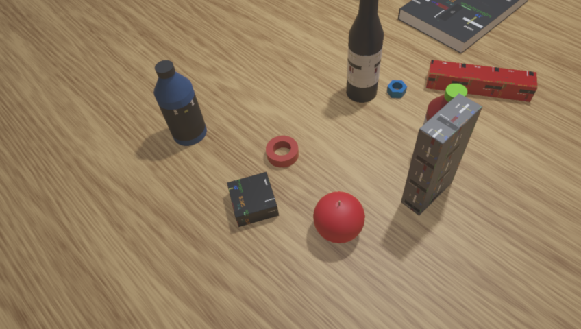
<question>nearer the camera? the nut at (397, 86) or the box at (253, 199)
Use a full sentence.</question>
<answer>Of the nut at (397, 86) and the box at (253, 199), the lower depth value goes to the box.</answer>
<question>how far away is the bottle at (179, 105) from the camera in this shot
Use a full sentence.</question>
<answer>The depth of the bottle at (179, 105) is 29.1 inches.</answer>
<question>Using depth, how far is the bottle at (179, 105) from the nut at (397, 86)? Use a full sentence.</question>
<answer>A string stretched from the bottle at (179, 105) to the nut at (397, 86) would measure 16.4 inches.</answer>
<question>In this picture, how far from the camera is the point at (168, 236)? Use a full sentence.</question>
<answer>The camera's distance to the point at (168, 236) comes out to 28.2 inches.</answer>
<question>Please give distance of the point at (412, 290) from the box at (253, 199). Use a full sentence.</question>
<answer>The actual distance between the point at (412, 290) and the box at (253, 199) is close to 10.8 inches.</answer>
